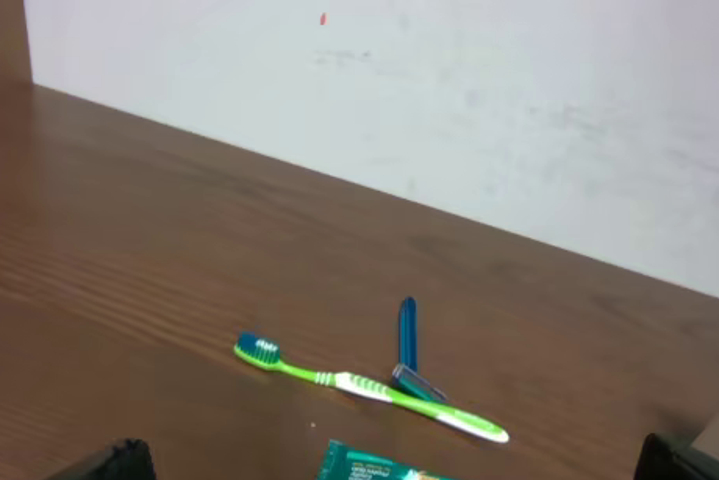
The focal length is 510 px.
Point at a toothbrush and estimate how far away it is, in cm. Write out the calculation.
Position in the image: (257, 349)
Edge pixels: (237, 344), (506, 442)
Apparent span = √((506 - 237)² + (442 - 344)²) = 286 px
True span ≈ 18.5 cm
Depth = focal length · true span / apparent span = 510 · 18.5 / 286 = 33.0 cm
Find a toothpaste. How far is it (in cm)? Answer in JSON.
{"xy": [360, 477], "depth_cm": 26.8}
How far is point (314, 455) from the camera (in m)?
0.284
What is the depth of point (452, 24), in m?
0.516
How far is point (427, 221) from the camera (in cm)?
58.2
